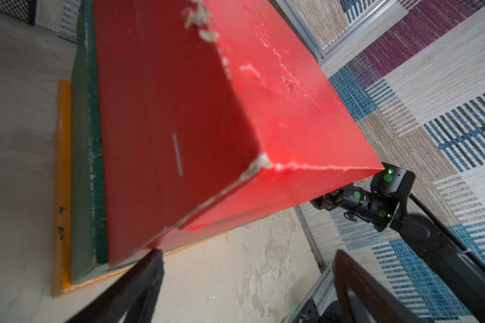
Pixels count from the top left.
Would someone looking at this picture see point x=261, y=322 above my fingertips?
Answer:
No.
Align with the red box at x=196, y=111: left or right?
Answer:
Left.
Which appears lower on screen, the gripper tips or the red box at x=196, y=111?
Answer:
The gripper tips.
